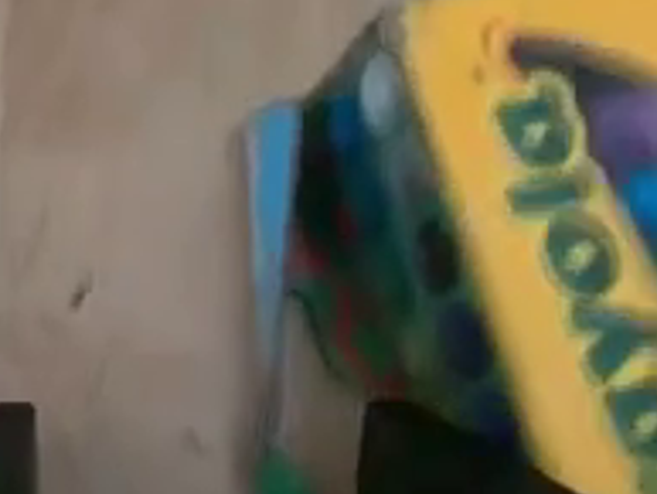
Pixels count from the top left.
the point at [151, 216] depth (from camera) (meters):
0.12
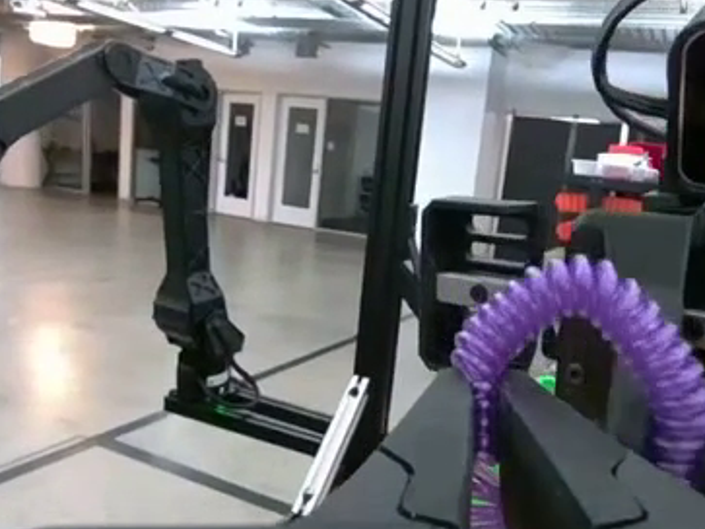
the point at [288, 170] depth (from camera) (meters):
5.60
